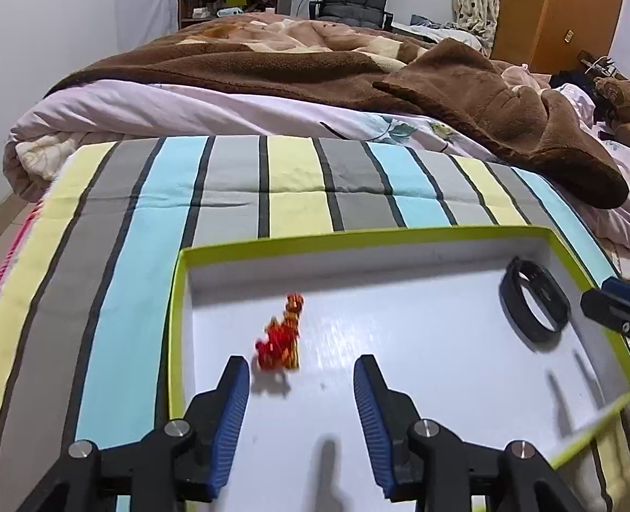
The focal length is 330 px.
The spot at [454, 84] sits 58 cm from the camera.
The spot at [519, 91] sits 52 cm from the camera.
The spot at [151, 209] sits 23 cm from the camera.
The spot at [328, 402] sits 15 cm from the camera.
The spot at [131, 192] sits 24 cm from the camera.
